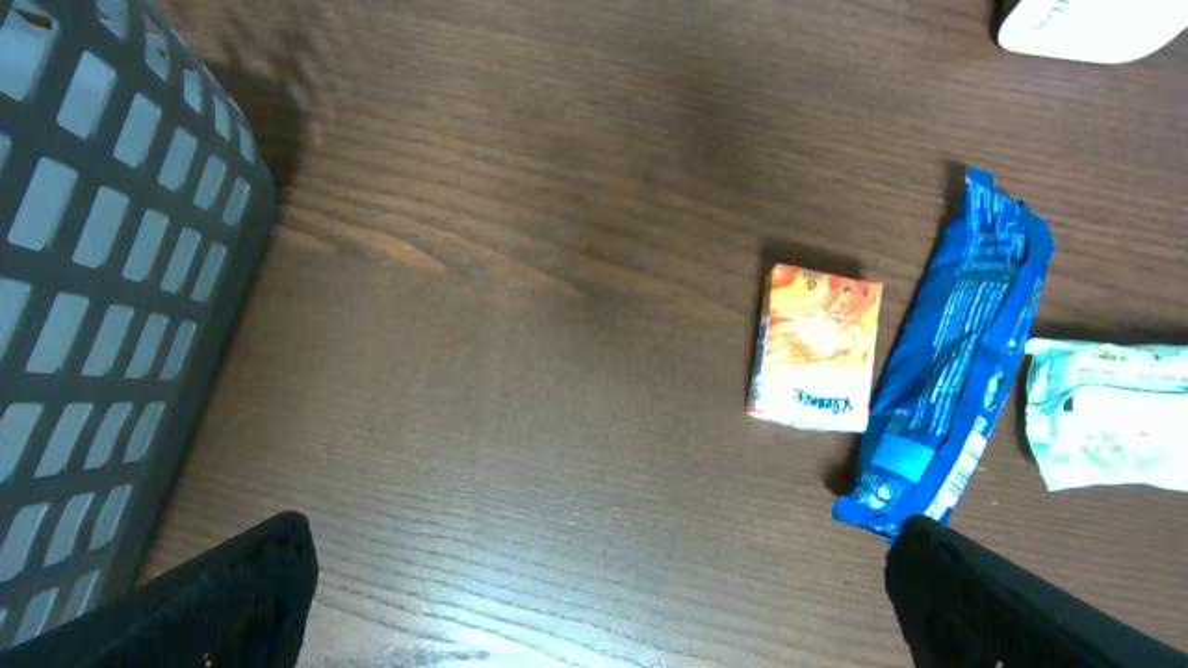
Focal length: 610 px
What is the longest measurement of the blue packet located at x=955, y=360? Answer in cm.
17.9 cm.
